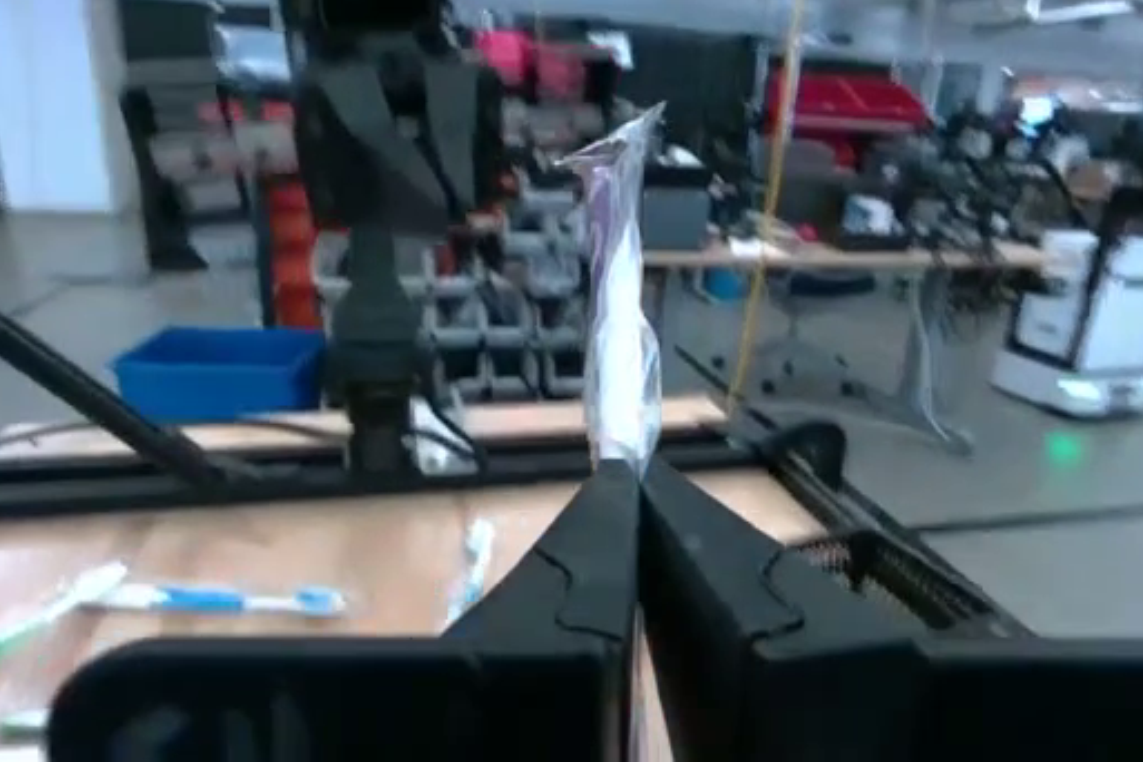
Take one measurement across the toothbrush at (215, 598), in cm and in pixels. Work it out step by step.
Actual size ≈ 16.3 cm
Edges: (97, 596), (346, 602)
Size in the image = √((346 − 97)² + (602 − 596)²) = 249 px
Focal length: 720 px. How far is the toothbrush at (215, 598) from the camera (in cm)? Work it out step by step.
Distance = focal length × actual size / size in the image = 720 × 16.3 / 249 = 47.1 cm
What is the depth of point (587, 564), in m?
0.07
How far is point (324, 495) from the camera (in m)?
0.60
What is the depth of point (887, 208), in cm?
267.3
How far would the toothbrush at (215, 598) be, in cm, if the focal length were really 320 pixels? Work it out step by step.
Distance = focal length × actual size / size in the image = 320 × 16.3 / 249 = 20.9 cm
